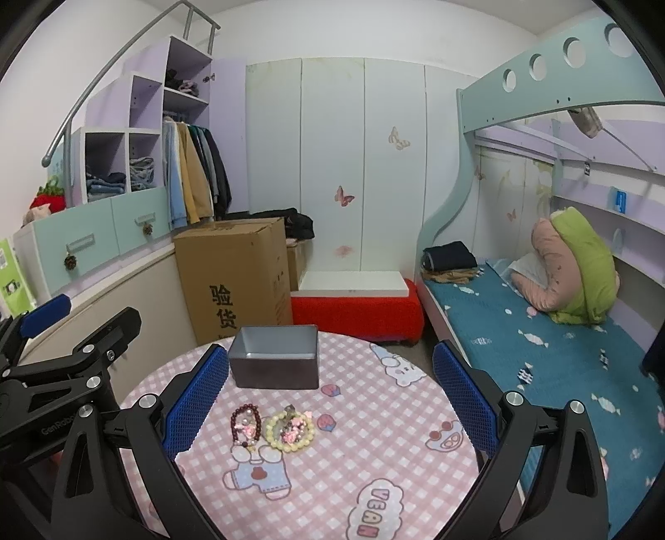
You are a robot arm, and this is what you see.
So is the point at (467, 92) further from the camera than 0.7 m, would you say? -> Yep.
Which of the point at (251, 447) and the point at (375, 258) is the camera farther from? -> point at (375, 258)
Calculate the distance from the point at (467, 92) to the point at (375, 258). (in meters) A rough figure will do. -> 1.30
Could you figure out which of the point at (486, 245) and the point at (343, 355) is farther away? -> point at (486, 245)
In this picture, how far from the camera is the point at (434, 150)? (in meters) A rough figure will do. -> 1.41
Depth of the point at (192, 462) from the viewer? (in meters) A rough figure will do. -> 0.24
How long would a straight line from the point at (343, 355) to the point at (251, 447) be? (in meters) A rough figure will do. -> 0.25
